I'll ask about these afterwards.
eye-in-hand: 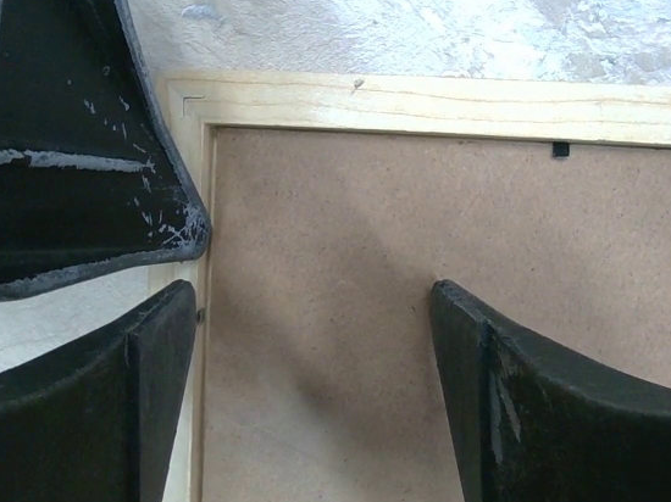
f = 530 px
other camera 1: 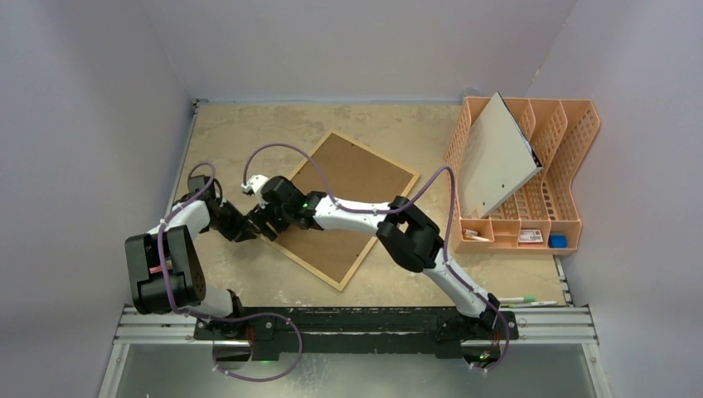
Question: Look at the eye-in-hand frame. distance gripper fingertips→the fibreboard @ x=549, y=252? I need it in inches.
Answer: 2.7

